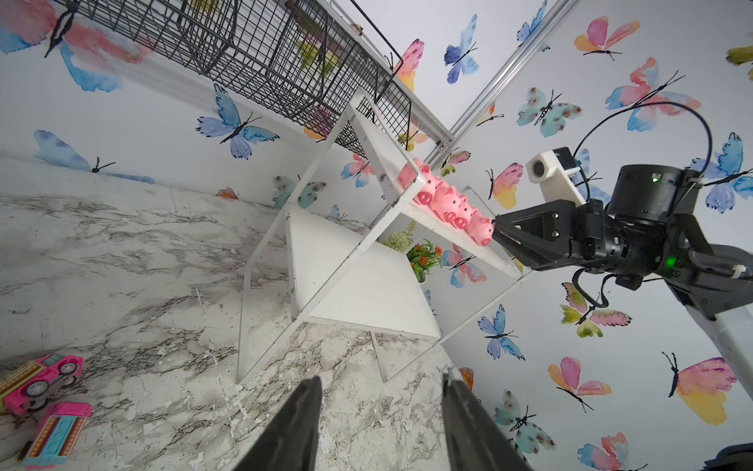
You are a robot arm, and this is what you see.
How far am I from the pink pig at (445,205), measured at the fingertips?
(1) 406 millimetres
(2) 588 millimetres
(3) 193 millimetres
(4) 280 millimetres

(3) 193 millimetres

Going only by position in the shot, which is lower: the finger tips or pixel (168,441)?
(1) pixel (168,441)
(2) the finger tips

(1) pixel (168,441)

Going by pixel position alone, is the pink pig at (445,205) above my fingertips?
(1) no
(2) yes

(2) yes

